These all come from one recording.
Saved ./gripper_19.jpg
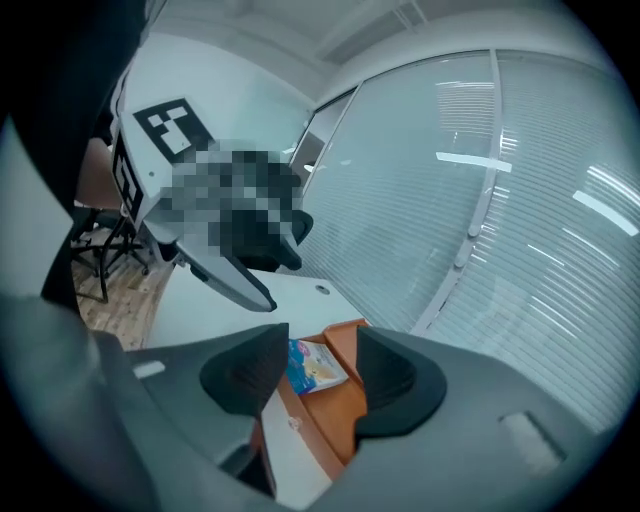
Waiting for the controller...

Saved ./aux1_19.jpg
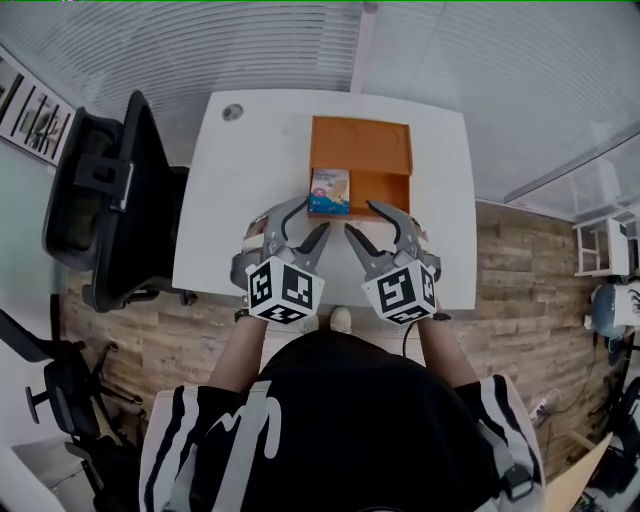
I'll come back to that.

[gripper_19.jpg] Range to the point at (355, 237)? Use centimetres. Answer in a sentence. The camera is separated from the point at (355, 237) by 70.4 cm.
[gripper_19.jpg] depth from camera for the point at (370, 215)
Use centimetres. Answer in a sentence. From the look of it, the point at (370, 215) is 66.5 cm from the camera.
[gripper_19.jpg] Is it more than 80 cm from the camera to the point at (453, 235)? no
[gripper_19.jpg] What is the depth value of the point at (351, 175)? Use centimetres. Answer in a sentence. The estimated depth of the point at (351, 175) from the camera is 81.4 cm.
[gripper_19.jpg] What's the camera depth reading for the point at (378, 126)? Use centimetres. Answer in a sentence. The camera is separated from the point at (378, 126) by 72.3 cm.
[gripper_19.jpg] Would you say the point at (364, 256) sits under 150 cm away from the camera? yes
